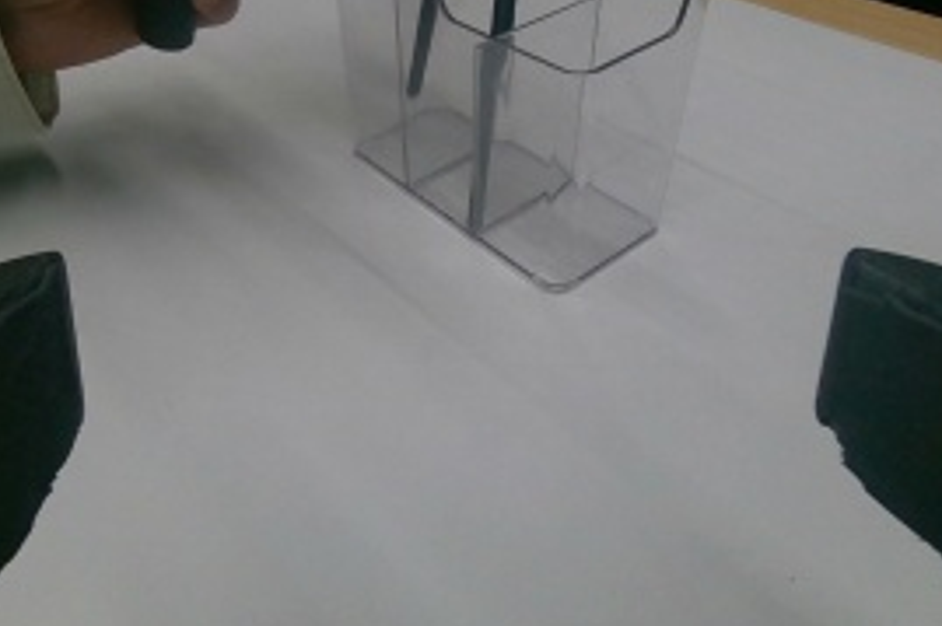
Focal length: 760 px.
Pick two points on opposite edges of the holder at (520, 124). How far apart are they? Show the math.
Real size ≈ 13.1 cm
Edge pixels: (346, 59), (678, 129)
Apparent size = sqrt((678 - 346)^2 + (129 - 59)^2) = 339 px
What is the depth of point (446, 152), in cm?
28.2
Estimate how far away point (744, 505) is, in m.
0.203
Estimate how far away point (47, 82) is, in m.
0.329
